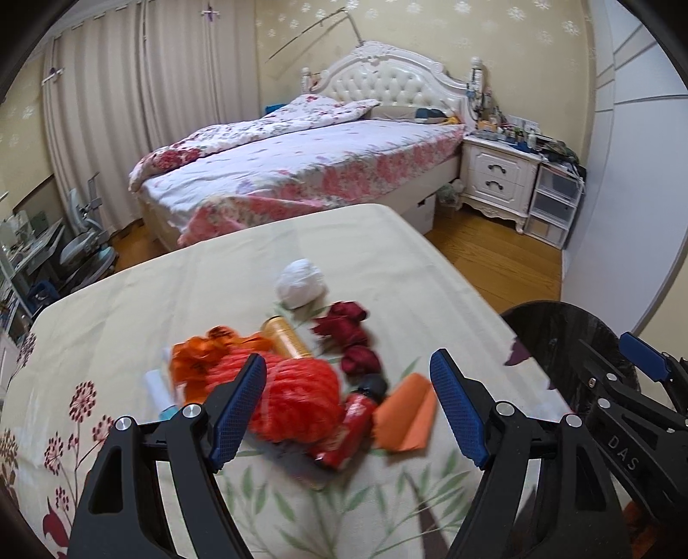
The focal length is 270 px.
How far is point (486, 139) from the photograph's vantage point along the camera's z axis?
4.505ft

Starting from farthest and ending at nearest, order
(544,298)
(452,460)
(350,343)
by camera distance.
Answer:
1. (544,298)
2. (350,343)
3. (452,460)

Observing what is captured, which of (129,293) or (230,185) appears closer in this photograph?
(129,293)

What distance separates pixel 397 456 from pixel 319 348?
0.340ft

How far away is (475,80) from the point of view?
130.2cm

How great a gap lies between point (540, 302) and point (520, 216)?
1.506 metres

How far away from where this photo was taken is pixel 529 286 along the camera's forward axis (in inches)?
44.61

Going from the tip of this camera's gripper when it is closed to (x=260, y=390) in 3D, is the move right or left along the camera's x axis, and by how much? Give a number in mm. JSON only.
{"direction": "left", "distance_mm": 37}

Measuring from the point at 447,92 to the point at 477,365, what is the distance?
216.6 cm

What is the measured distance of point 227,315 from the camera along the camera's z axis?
0.784 feet

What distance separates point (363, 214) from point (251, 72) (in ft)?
10.451

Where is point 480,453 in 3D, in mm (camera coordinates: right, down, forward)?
(38, 48, 59)

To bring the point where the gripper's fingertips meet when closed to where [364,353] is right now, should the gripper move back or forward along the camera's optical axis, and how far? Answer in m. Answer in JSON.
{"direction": "forward", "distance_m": 0.046}

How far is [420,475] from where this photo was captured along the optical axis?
12.7cm

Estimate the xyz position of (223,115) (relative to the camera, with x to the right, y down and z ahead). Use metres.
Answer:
(-1.360, -1.911, 2.201)

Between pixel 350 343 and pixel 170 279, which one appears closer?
pixel 350 343

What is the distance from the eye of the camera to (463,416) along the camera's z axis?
7.5 centimetres

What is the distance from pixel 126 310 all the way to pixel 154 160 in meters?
1.081

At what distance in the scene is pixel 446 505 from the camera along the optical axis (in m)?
0.108

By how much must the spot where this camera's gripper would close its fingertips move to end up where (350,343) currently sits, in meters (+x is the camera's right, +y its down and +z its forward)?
(0.002, 0.004, 0.054)

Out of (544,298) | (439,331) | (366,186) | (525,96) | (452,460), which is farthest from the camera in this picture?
(525,96)

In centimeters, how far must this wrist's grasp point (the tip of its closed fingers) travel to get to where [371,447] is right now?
6.8

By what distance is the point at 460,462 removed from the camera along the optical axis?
0.421 ft

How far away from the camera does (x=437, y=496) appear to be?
114 millimetres

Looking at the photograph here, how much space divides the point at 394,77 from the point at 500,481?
2.463m

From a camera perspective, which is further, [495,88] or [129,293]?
[495,88]

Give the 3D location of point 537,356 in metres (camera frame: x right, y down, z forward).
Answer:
(0.291, 0.103, 0.319)
